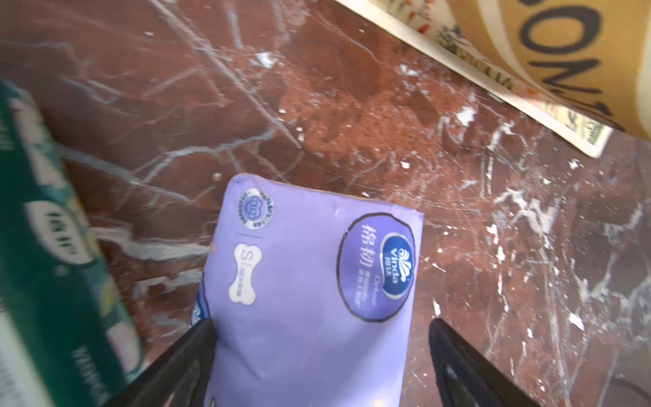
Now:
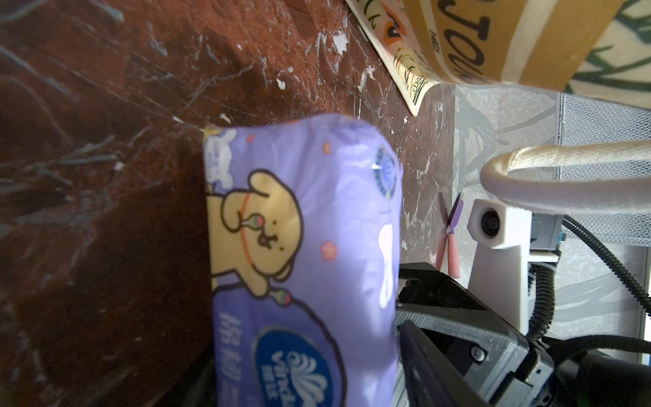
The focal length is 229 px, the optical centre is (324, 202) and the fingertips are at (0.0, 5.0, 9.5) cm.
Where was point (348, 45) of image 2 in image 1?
[475, 115]
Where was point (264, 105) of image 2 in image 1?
[391, 181]
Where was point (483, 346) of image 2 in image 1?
out of view
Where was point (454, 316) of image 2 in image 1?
out of view
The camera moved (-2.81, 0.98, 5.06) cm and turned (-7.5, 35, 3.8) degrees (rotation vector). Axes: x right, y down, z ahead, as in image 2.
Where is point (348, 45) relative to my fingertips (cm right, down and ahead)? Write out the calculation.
Same point in image 1: (475, 115)
Lens distortion: small, but non-square pixels can throw off triangulation
Estimated depth ≈ 18.2 cm
Right of the camera ≈ 1.9 cm
Down from the camera ≈ -11.7 cm
From the fingertips = (right, down, depth) - fingertips = (1.9, -11.7, 18.2) - (0.0, 5.0, 9.5) = (1.9, -16.7, 8.7) cm
Between the fingers? no
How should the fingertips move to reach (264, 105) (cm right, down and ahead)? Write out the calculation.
Same point in image 1: (391, 181)
Lens distortion: small
Corrected for the turn = (391, 181) rotated by (7.5, -35, -3.8) degrees = (244, 149)
Disparity in y = 149 - 105 = 44 px
Pixels from centre = 149 - 202 = -53 px
Depth = (focal length · move down - pixels from centre · move ahead) / disparity = (229 · 0.98 - (-53) · 5.06) / 44 = (224.42 - (-268.18)) / 44 = 492.6 / 44 = 11.2 cm
Right of the camera ≈ -2.9 cm
Down from the camera ≈ -4.5 cm
From the fingertips = (right, down, depth) - fingertips = (-2.9, -4.5, 11.2) - (0.0, 5.0, 9.5) = (-2.9, -9.5, 1.7) cm
Between the fingers? no
